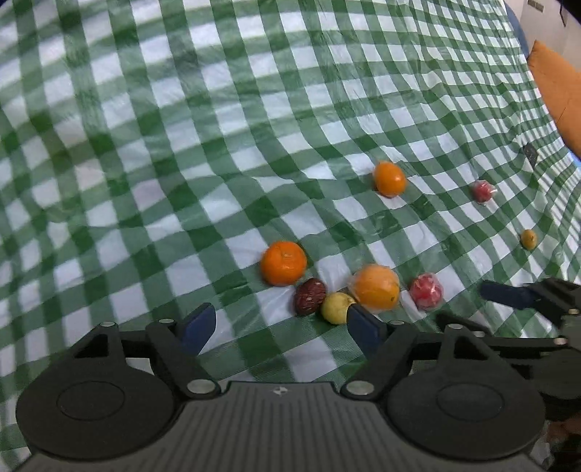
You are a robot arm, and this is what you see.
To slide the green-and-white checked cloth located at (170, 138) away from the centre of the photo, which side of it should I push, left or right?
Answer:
Right.
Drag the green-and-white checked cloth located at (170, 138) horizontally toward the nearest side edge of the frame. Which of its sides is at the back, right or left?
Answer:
Right.
